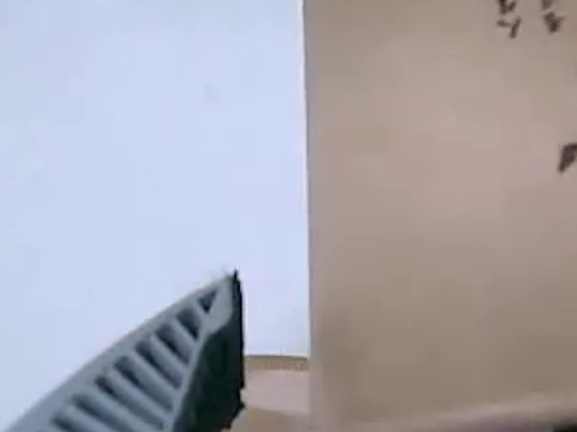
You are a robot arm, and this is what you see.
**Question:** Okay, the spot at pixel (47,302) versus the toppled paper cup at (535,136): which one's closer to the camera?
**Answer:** toppled paper cup at (535,136)

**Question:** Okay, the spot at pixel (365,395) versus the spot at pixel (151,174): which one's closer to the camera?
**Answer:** spot at pixel (365,395)

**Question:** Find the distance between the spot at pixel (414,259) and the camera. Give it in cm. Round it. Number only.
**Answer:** 10

